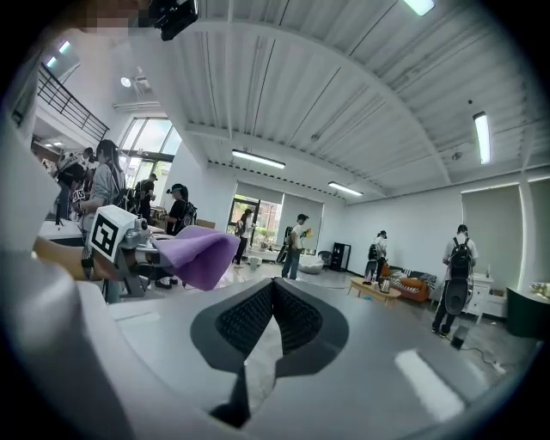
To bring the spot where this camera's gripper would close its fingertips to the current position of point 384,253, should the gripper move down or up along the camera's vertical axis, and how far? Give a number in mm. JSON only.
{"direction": "down", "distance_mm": 990}

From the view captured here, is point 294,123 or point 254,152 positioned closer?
point 294,123

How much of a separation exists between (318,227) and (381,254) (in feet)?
8.309

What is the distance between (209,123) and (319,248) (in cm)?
515.2

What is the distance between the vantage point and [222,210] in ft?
13.572

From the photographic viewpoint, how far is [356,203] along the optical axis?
4518mm

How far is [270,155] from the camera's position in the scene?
10.227 feet

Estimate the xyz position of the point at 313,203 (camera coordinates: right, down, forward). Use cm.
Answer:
(156.2, -36.6, 491.7)

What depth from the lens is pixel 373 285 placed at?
1.731 meters

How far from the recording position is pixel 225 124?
217.3 centimetres

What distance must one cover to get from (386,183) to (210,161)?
5.421m

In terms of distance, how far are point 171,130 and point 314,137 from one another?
215.70 inches

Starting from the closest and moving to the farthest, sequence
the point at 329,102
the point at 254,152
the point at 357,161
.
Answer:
the point at 329,102, the point at 357,161, the point at 254,152

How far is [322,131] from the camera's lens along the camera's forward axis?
1953 millimetres

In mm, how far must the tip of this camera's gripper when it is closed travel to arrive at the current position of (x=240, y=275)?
2961

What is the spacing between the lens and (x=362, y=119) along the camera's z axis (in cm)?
143.6

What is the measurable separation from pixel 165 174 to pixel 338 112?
5.491 m

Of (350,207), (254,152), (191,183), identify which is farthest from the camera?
(350,207)

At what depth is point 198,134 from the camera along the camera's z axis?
2213mm

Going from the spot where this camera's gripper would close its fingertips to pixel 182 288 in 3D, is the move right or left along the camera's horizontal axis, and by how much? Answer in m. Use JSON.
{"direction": "left", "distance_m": 1.311}

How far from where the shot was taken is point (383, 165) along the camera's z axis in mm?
2270

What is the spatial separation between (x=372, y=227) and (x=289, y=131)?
3.892m

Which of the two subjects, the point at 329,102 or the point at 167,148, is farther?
the point at 167,148

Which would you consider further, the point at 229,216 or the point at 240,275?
the point at 229,216

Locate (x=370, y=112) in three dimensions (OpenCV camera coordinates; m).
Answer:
(1.351, -1.388, 1.270)

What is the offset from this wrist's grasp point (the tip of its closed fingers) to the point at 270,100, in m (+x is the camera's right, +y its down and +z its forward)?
(-0.031, -1.682, 1.451)

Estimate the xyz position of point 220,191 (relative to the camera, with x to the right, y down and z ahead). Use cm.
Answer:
(-174.3, -71.3, 412.9)
